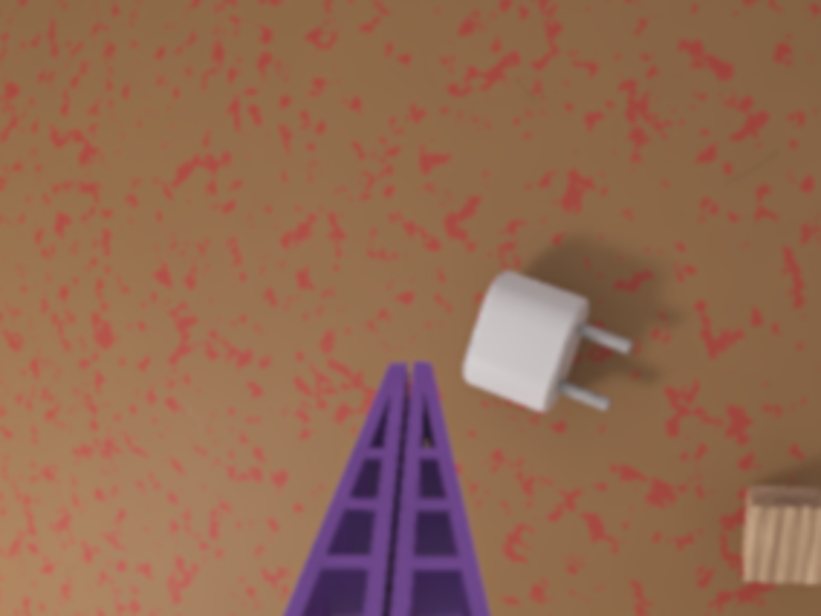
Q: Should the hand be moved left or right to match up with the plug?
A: Right.
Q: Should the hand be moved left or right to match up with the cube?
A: Right.
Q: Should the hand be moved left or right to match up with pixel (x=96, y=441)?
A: Left.
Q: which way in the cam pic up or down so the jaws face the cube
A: Down.
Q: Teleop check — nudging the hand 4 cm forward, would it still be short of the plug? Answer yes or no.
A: Yes.
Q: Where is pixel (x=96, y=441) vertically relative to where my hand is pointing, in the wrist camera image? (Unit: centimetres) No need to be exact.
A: Down: 13 cm.
